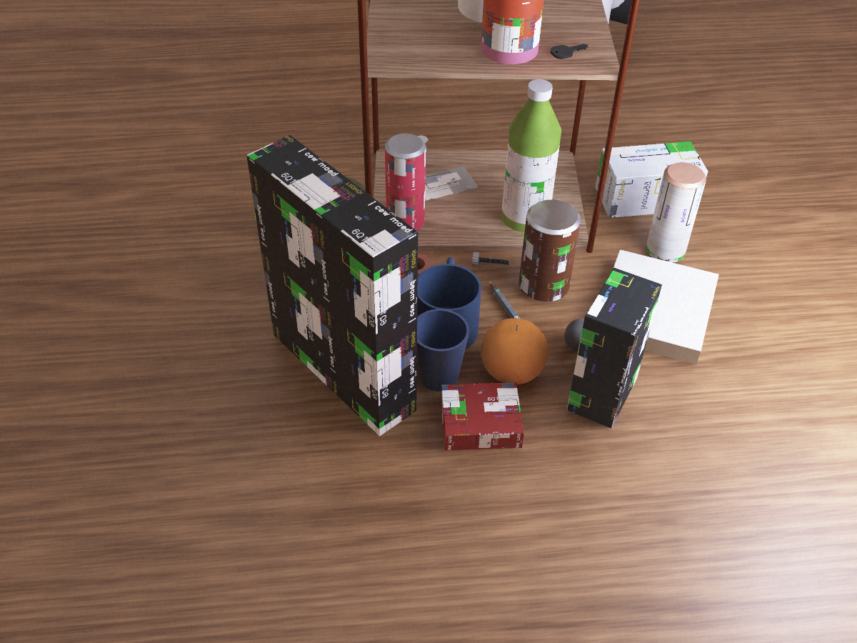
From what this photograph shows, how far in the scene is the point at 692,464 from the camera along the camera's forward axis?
104.8 centimetres

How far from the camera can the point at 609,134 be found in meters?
1.149

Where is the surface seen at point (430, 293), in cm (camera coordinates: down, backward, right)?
(-3.5, -118.1, 0.3)

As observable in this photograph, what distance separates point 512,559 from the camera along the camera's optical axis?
3.162 feet

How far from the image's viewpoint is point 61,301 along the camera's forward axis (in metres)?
1.208

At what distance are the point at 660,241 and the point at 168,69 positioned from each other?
877mm

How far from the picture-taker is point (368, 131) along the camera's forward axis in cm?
114.5

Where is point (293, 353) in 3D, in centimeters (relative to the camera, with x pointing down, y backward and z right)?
(3.9, -115.1, -16.5)

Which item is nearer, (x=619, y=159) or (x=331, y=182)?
(x=331, y=182)

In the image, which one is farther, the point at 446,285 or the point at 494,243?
the point at 494,243

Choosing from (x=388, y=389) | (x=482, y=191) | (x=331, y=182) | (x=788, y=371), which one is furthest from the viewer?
(x=482, y=191)

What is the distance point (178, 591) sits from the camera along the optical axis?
933 millimetres

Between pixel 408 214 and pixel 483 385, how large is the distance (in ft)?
0.976

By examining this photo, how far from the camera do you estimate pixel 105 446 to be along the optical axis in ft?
3.456

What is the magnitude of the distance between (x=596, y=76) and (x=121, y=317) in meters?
0.651

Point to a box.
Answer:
[338,281]

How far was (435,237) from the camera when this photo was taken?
129.5 cm

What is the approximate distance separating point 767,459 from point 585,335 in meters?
0.258
